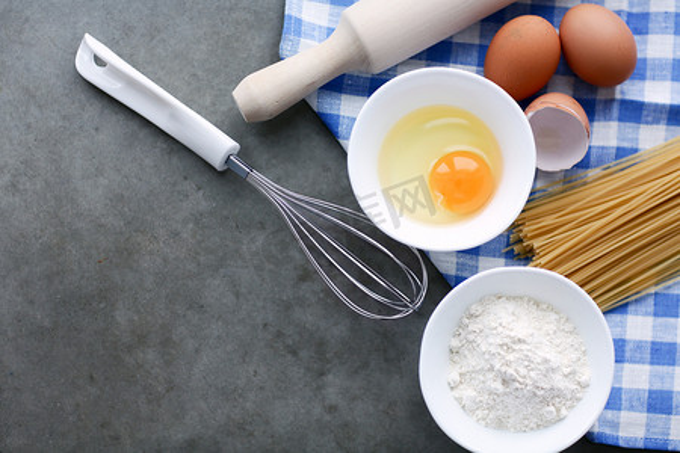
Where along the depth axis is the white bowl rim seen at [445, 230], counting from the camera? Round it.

64 cm.

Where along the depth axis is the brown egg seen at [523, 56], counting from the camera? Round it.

62 cm.

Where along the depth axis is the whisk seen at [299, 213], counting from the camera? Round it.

69 cm.

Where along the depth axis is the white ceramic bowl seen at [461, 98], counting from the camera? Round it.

64 cm.

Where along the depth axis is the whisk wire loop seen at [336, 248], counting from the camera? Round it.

70 cm.

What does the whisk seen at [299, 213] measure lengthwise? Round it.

Around 30 cm long.

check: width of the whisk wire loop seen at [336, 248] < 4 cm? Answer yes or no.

No

